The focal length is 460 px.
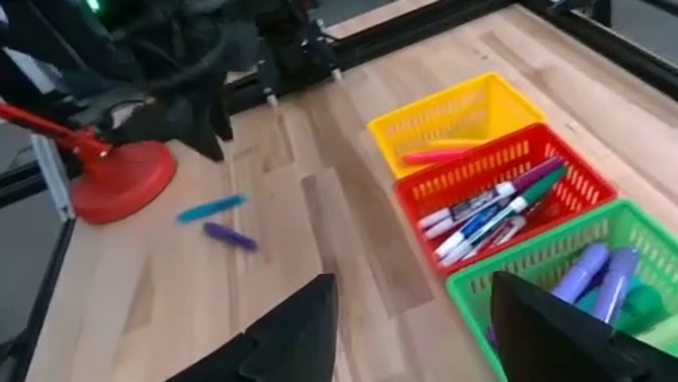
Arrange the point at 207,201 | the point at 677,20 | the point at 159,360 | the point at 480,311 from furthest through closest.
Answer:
the point at 677,20
the point at 207,201
the point at 159,360
the point at 480,311

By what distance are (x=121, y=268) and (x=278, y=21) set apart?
0.390 meters

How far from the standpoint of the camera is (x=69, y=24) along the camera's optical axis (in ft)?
1.090

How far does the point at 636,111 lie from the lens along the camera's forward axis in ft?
1.512

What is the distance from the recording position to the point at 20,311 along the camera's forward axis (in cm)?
188.9

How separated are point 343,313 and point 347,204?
0.455ft

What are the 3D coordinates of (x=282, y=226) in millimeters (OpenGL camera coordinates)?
(-61, -40, -508)

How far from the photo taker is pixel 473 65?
623mm

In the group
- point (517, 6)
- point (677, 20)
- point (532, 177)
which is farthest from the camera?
point (677, 20)

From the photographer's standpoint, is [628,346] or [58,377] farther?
[58,377]

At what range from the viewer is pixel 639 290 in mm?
305

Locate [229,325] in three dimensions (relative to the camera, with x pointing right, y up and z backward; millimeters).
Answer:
(-103, -127, -432)

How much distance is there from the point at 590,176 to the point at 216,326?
1.173ft

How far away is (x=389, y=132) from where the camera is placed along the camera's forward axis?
1.651 feet

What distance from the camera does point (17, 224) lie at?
7.889ft

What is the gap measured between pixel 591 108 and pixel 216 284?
0.447 meters

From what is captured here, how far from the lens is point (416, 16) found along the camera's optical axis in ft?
2.507

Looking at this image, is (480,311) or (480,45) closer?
(480,311)

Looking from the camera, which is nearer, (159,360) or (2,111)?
(159,360)

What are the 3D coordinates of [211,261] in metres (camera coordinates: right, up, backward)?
(-0.138, -0.077, -0.503)

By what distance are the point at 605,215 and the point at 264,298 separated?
30.8 cm

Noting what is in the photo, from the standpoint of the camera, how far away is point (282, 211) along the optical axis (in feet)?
1.731

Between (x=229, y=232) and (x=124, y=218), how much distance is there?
188 millimetres
